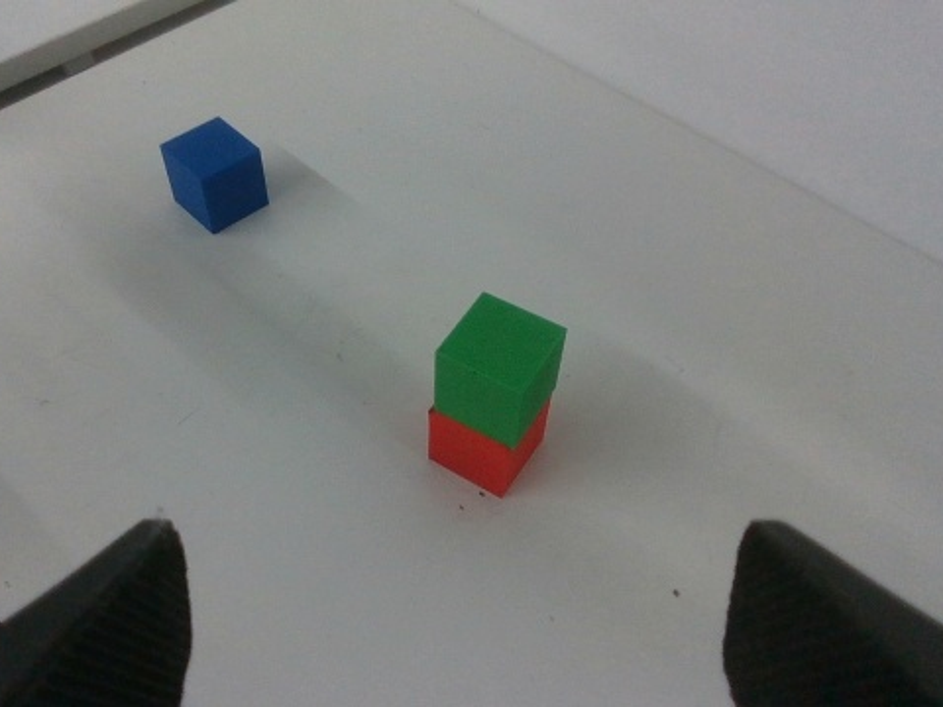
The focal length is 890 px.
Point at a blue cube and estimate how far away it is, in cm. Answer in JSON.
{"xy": [213, 173], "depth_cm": 60.2}
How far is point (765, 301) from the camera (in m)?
0.614
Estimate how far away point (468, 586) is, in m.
0.471
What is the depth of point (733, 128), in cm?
68.7
